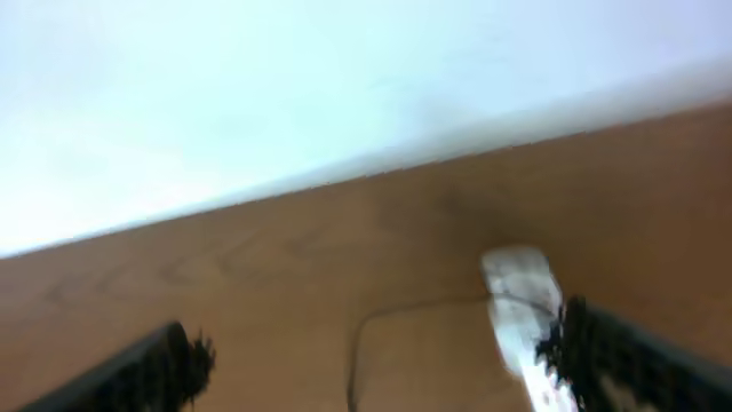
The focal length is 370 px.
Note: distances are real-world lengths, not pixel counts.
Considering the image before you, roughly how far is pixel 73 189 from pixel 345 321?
456mm

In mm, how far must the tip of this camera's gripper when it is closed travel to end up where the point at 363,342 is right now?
349

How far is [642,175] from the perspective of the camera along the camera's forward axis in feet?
1.499

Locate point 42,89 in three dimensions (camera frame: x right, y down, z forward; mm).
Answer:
(-363, -130, 418)

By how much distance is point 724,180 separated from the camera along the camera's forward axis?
0.430 metres

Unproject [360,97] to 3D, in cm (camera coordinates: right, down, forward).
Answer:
(-0.2, -13.2, 46.3)

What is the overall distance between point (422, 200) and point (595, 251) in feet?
0.698

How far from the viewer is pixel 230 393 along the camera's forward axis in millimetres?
424

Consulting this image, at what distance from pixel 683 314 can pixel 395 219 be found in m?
0.321

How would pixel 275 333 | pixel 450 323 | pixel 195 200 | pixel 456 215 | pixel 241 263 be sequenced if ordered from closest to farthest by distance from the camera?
pixel 450 323 < pixel 275 333 < pixel 456 215 < pixel 241 263 < pixel 195 200

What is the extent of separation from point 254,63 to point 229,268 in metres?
0.280

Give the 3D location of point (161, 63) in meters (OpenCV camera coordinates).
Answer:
(-0.221, -0.154, 0.404)

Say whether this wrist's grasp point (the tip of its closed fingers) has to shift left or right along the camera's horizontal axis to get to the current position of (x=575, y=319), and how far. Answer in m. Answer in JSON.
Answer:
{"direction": "right", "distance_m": 0.051}

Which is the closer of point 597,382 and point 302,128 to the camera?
point 597,382

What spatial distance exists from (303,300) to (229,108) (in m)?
0.257

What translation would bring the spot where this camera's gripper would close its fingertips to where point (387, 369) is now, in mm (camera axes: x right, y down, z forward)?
(27, 143, 305)

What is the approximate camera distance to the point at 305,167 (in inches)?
21.77

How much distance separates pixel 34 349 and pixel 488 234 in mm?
650

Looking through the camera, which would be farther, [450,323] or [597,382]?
[450,323]

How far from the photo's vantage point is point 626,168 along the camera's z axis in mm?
467

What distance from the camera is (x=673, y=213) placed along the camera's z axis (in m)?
0.421

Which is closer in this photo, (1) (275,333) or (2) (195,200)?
(1) (275,333)

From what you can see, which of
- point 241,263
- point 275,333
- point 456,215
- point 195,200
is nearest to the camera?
point 275,333

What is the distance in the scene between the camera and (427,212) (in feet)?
1.640

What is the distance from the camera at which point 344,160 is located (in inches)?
21.60

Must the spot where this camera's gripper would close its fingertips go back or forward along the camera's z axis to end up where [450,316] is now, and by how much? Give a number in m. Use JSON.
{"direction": "forward", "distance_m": 0.321}

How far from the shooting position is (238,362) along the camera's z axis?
0.443 m
